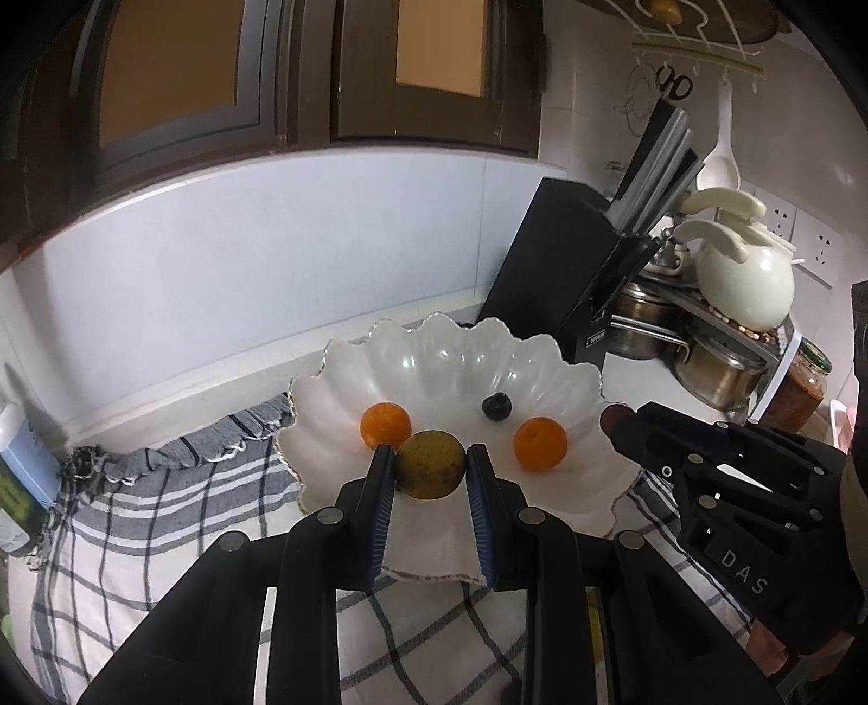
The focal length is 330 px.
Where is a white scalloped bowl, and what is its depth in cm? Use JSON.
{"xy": [438, 368], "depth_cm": 35.7}
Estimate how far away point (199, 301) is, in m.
0.260
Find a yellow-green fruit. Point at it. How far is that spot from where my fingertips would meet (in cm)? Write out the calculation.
Where the fingertips would meet: at (429, 455), depth ≈ 13.1 cm
Yellow-green fruit: at (429, 461), depth ≈ 11.2 cm
Ahead = object depth - fingertip depth = 11.2 - 13.1 = -1.9 cm
Right of the fingertips ≈ 0.0 cm
Down from the fingertips ≈ -0.3 cm
Straight-line distance = √(ahead² + right² + down²) = √((-1.9)² + 0.0² + (-0.3)²) = 1.9 cm
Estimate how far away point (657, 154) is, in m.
0.178
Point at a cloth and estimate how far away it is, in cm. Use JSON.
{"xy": [411, 642], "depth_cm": 16.2}
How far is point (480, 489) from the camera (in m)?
0.090
